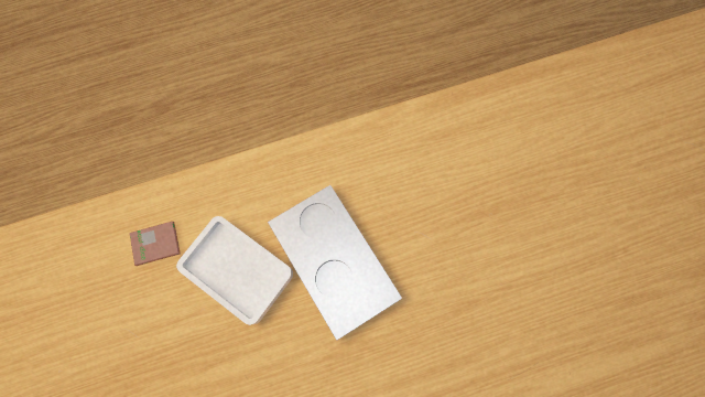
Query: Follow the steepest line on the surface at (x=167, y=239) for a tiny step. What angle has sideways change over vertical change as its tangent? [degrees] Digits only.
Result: 90
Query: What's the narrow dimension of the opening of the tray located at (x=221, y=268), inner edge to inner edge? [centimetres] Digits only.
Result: 6.5
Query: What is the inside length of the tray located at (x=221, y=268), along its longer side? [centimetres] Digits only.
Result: 10.2
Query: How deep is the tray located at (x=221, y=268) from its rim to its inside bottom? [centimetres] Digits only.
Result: 1.2
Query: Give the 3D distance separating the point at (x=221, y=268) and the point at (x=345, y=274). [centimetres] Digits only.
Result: 14.3
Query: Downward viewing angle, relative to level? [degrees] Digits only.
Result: 75
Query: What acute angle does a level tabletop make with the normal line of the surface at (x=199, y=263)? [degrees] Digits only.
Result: 90
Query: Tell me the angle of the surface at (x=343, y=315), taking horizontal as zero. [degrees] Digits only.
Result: 0
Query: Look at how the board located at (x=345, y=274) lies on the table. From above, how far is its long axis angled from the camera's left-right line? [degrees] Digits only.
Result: 58
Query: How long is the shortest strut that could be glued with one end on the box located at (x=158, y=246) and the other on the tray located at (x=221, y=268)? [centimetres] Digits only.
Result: 1.0
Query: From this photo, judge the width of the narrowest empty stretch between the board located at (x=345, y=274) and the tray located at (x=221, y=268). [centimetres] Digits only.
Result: 0.4
